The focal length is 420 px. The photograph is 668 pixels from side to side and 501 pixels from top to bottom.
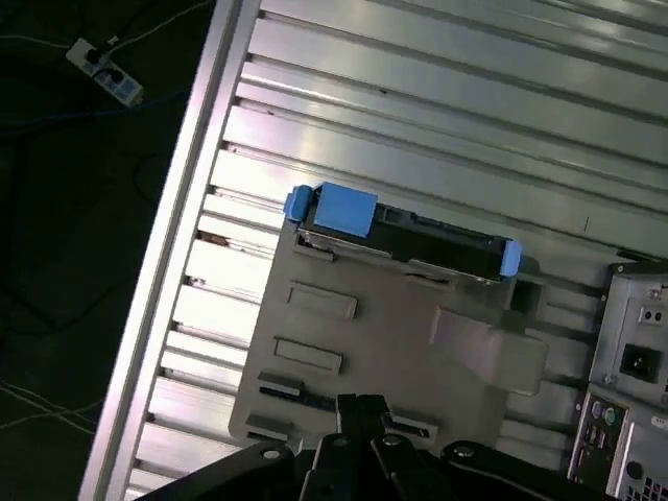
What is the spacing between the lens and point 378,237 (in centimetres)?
19.6

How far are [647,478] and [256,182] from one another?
352mm

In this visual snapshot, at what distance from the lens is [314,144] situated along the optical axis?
1.164ft

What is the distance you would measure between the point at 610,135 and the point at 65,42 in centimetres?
139.6

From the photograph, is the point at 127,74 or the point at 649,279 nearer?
the point at 649,279

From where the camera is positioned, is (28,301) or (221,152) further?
(28,301)

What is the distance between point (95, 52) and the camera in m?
1.16

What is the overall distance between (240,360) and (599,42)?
41.4 centimetres

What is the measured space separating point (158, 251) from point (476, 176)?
0.911ft

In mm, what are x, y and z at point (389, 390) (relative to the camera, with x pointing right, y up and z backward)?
(48, -111, -340)

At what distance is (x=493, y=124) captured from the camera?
0.36 meters

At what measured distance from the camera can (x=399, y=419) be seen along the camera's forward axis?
0.32 m

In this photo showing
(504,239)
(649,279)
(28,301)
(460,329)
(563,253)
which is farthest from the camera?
(28,301)

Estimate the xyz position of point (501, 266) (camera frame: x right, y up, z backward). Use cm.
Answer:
(7.8, -0.5, -19.1)

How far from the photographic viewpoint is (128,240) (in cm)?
116.9

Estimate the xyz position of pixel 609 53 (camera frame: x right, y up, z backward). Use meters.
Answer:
(0.242, 0.176, -0.357)

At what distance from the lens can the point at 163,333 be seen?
0.35 meters

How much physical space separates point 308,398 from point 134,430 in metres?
0.15

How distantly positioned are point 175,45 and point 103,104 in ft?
0.88

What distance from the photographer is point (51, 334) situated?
116.5 centimetres

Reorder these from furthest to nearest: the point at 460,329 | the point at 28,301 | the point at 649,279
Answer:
the point at 28,301
the point at 649,279
the point at 460,329

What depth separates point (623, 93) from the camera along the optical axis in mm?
355

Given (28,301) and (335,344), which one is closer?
(335,344)
